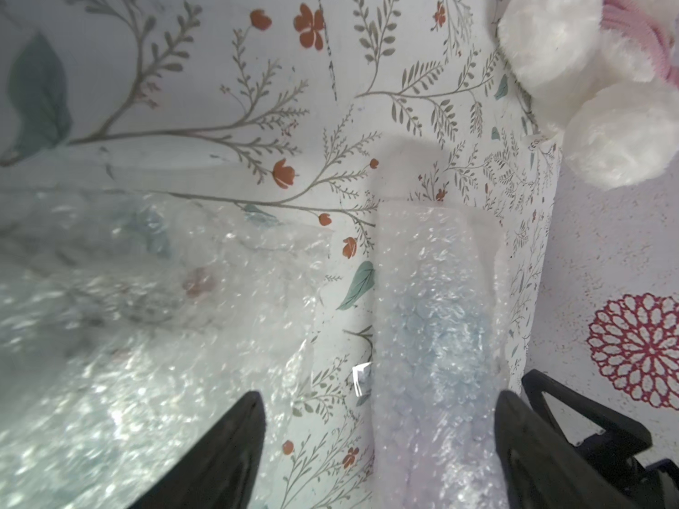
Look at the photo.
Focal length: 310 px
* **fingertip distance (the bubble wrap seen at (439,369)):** 9 cm
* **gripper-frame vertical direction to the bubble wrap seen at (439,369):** down
